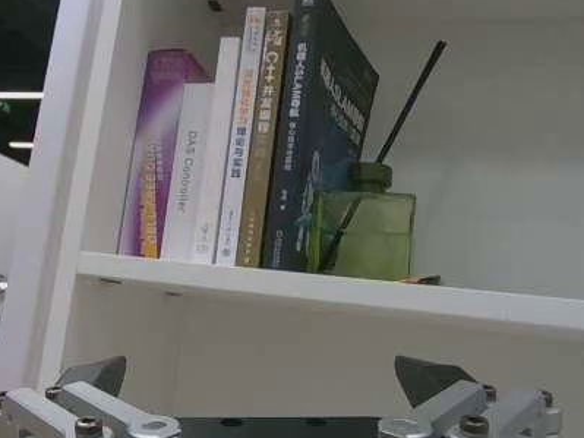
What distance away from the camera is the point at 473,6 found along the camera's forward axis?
635 mm

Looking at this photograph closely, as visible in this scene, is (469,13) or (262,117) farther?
(469,13)

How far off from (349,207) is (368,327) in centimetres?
16.1

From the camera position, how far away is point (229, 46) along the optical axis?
0.509 metres

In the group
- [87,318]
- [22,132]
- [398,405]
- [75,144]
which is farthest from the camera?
[22,132]

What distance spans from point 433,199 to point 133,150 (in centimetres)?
31.9

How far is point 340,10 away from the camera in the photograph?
0.664 metres

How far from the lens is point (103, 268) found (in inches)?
17.08

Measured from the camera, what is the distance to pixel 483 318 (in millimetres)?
378

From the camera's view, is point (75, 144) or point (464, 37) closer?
point (464, 37)

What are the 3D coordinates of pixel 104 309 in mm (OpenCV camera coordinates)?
(-165, 79, 486)

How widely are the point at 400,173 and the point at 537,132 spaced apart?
14.3 centimetres

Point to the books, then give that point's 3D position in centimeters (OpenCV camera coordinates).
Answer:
(245, 139), at (-4.1, -6.7, 48.9)

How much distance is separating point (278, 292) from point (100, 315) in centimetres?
17.6

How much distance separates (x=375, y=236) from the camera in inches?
20.14

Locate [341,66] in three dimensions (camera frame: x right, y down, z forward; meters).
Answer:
(0.046, -0.147, 0.566)

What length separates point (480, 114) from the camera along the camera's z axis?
2.100 ft

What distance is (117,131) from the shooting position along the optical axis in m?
0.488
